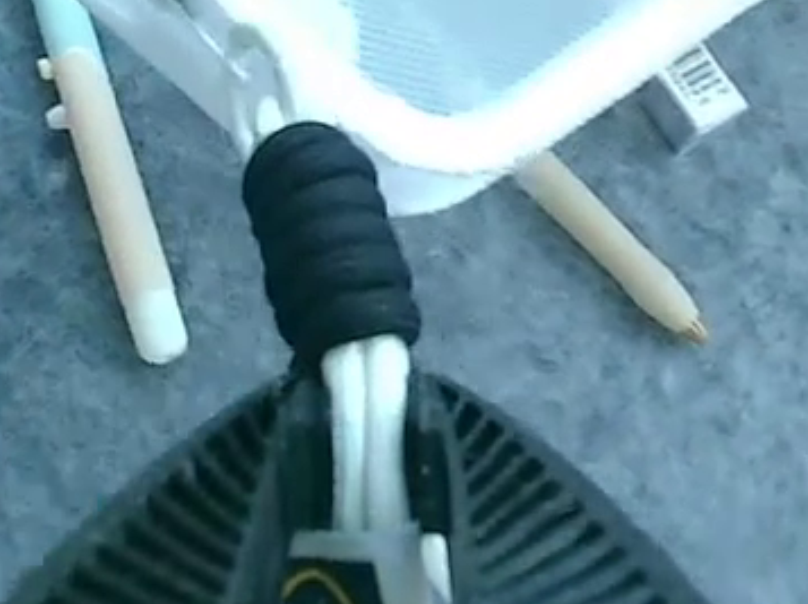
(1) How wide should I open the fingers to get around the black grip?
Solution: About 1.7 centimeters.
(2) What's the span of the black grip along its longest direction?
Solution: About 3.0 centimeters.
(3) Checking: how far is the wooden pencil at (609, 247) from the cream pen at (112, 184)?
Solution: About 11.9 centimeters.
(4) Determine whether the black grip or the cream pen is closer to the camera.
Solution: The black grip.
(5) distance from the black grip at (329, 247) to the small white tag at (686, 87)?
Solution: About 15.2 centimeters.
